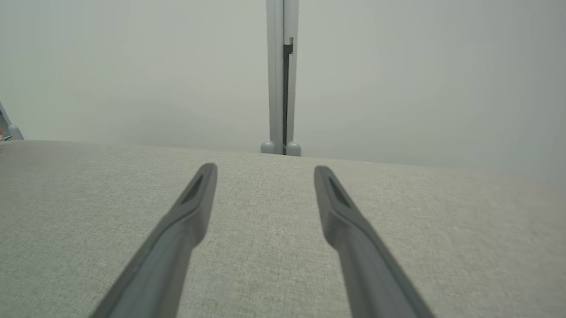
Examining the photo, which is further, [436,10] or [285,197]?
[436,10]

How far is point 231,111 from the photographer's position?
642 mm

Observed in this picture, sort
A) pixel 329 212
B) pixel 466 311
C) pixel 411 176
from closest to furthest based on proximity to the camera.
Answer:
pixel 329 212, pixel 466 311, pixel 411 176

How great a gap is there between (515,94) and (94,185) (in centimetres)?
77.5

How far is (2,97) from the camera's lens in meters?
0.747

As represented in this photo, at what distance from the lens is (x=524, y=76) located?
19.87 inches

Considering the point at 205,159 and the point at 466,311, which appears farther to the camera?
the point at 205,159

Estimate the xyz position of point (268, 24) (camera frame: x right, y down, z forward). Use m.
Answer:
(-0.031, -0.292, 0.531)

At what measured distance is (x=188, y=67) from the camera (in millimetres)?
600

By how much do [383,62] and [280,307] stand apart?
1.726 ft

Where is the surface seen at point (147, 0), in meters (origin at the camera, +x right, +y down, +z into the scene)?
(-0.311, -0.364, 0.537)

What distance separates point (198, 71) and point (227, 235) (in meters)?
0.501

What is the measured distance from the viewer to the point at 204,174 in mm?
94

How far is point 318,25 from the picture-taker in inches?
20.48

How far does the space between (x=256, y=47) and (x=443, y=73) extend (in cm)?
40.4

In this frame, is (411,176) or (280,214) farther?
(411,176)

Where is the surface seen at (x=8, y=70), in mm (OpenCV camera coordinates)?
(-864, -279, 688)

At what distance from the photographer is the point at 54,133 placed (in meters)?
0.786

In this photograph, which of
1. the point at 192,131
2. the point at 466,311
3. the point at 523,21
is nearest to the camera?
the point at 466,311

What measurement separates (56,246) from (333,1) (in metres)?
0.578

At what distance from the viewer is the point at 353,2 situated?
1.609 feet

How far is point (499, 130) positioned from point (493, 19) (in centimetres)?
23.9

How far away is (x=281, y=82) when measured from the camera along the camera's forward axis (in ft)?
1.949
